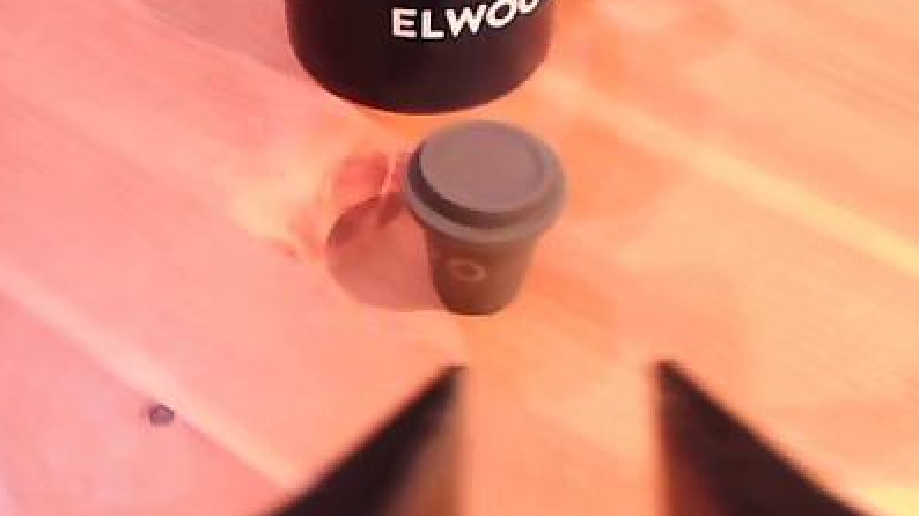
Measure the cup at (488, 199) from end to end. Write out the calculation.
Actual size ≈ 4.2 cm
Opposite edges: (463, 124), (519, 289)
Apparent size = √((519 − 463)² + (289 − 124)²) = 174 px
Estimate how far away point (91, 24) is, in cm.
31.2
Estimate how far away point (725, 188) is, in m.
0.288
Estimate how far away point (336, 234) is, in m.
0.266
